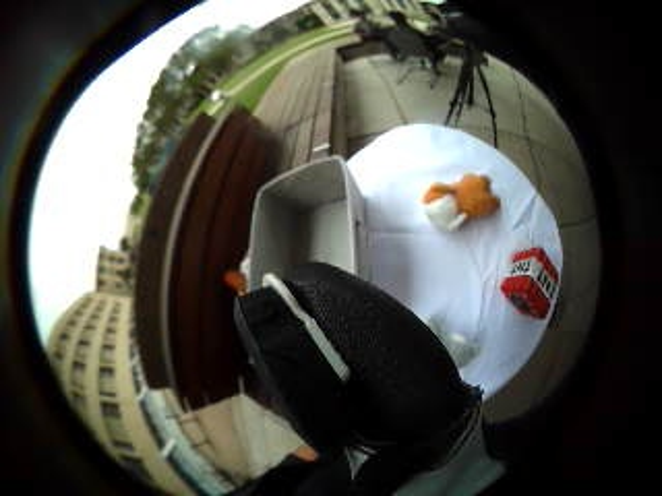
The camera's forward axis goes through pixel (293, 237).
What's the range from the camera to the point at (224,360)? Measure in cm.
83.8
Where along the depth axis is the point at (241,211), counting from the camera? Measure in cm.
108.7
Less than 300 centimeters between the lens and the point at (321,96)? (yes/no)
Yes.
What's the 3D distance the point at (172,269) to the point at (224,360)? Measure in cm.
68.0
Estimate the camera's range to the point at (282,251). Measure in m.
0.423
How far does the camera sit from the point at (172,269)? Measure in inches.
29.5
